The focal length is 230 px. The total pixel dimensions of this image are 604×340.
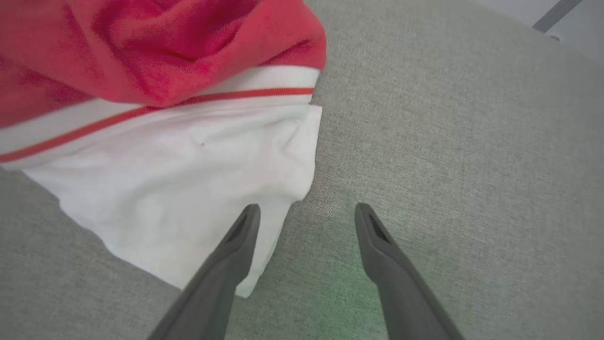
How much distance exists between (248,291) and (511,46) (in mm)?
295

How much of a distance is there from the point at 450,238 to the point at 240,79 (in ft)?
0.50

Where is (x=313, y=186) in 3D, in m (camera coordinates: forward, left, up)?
(0.138, -0.007, -0.010)

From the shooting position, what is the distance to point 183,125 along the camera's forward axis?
0.351ft

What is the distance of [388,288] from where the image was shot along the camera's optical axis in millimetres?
71

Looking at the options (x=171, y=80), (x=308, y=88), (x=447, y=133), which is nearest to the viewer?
(x=171, y=80)

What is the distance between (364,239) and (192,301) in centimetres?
6.1

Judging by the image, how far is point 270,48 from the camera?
0.11 meters

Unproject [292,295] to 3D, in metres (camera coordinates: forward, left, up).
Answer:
(0.124, 0.004, -0.067)

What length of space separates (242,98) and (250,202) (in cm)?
5.1

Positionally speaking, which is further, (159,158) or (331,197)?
(331,197)

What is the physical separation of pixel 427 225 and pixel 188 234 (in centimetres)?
13.4

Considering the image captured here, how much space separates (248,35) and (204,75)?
24mm

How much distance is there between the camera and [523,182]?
0.16m

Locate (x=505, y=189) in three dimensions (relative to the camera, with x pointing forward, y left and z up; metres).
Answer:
(0.158, -0.141, -0.013)

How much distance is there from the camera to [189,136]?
0.11 meters

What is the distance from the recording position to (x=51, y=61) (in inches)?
2.94

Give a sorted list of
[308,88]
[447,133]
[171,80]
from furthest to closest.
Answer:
[447,133], [308,88], [171,80]

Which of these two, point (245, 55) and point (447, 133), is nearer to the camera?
point (245, 55)

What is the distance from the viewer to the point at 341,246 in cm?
13.2

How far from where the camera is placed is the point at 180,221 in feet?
0.35

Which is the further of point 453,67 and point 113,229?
point 453,67

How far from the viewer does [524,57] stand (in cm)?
20.5
